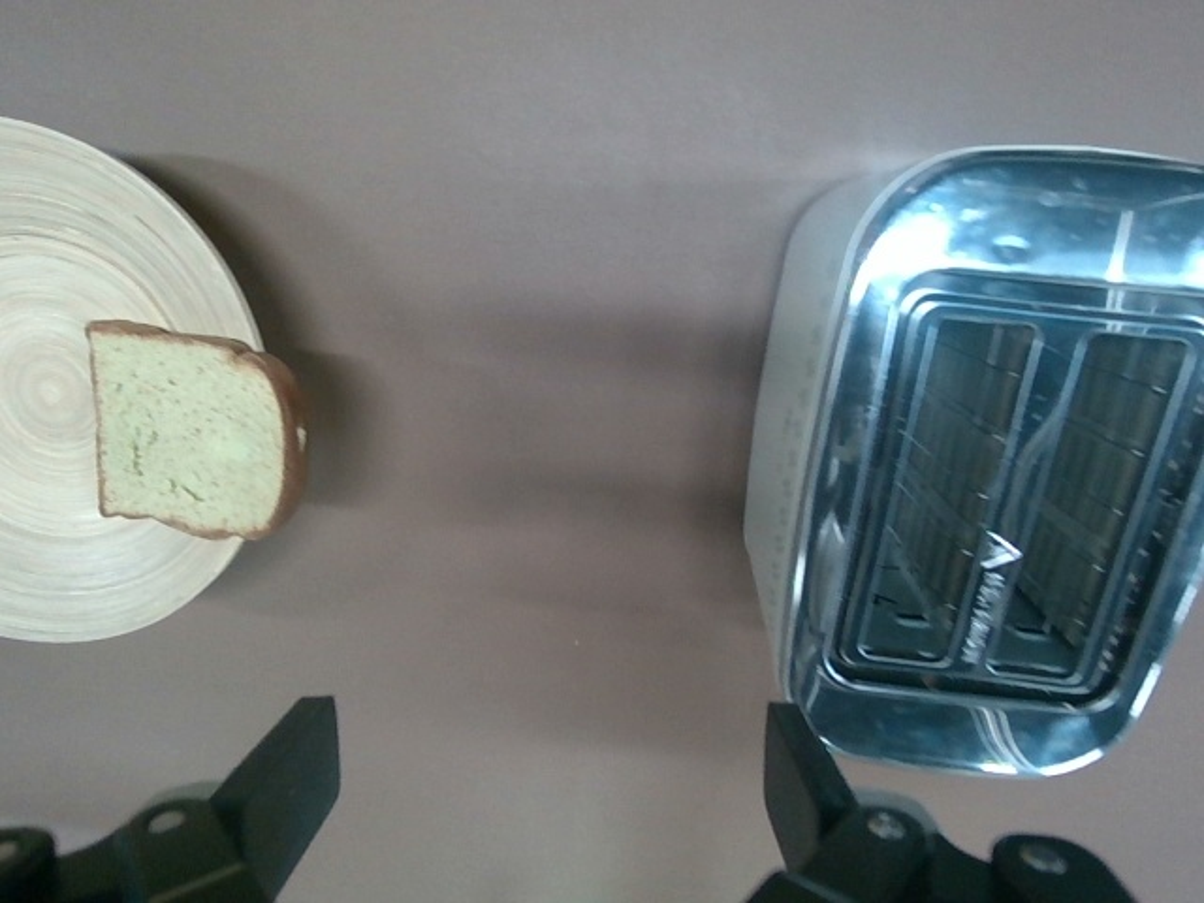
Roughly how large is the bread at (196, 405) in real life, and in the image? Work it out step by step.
Actual size ~ 12.5 cm
Endpoints: (196, 335), (196, 535)
Apparent size = 535 - 335 = 200 px
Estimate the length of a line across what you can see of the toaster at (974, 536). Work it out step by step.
Actual size ~ 25.0 cm
Endpoints: (974, 149), (974, 772)
Apparent size = 772 - 149 = 623 px
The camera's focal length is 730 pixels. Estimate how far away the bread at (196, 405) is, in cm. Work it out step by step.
Depth = focal length * actual size / apparent size = 730 * 12.5 / 200 = 45.6 cm
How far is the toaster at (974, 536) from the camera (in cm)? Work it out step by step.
Depth = focal length * actual size / apparent size = 730 * 25.0 / 623 = 29.3 cm
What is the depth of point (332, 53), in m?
0.416
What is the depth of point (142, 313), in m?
0.455
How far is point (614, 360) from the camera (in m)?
0.453
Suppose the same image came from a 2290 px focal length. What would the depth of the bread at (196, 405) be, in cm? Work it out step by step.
Depth = focal length * actual size / apparent size = 2290 * 12.5 / 200 = 143.1 cm
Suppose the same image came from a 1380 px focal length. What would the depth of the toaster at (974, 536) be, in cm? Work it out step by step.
Depth = focal length * actual size / apparent size = 1380 * 25.0 / 623 = 55.4 cm
